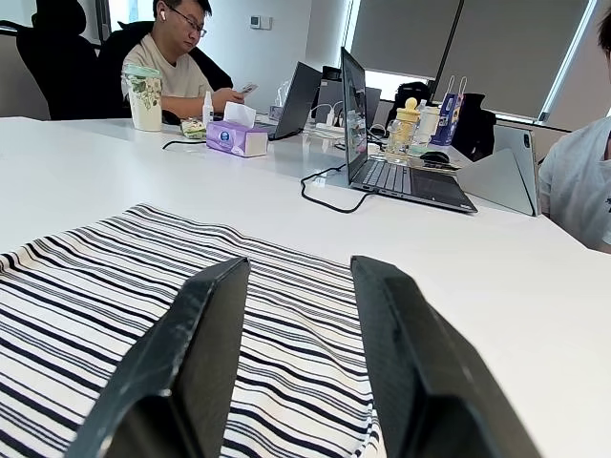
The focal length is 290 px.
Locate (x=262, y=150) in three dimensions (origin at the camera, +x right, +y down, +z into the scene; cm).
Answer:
(-11.2, -25.2, 76.3)

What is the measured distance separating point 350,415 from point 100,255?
9.95 inches

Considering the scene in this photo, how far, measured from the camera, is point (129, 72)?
28.61 inches

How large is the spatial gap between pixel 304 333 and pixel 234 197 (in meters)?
0.307

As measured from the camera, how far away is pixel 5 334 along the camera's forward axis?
0.179 metres

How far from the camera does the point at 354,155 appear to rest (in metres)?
0.677

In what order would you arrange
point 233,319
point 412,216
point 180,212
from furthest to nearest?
point 412,216
point 180,212
point 233,319

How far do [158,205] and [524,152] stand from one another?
72.8cm

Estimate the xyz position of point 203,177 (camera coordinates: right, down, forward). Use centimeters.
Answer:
(-18.3, -12.3, 52.5)

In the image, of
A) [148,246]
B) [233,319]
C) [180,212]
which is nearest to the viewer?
[233,319]

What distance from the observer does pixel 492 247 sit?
43.9 cm

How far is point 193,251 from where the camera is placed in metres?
0.298

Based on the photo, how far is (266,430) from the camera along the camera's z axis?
15.4 centimetres

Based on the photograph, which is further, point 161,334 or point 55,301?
point 55,301

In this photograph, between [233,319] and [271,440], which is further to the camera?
[271,440]

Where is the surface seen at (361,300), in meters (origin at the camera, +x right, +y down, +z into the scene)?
(0.018, 0.017, 0.092)

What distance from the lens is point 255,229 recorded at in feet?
1.219

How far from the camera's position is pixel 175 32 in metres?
1.108

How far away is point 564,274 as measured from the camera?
0.396 m

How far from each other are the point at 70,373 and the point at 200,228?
201mm

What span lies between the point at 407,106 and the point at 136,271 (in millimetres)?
966

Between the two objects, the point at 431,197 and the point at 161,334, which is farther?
the point at 431,197
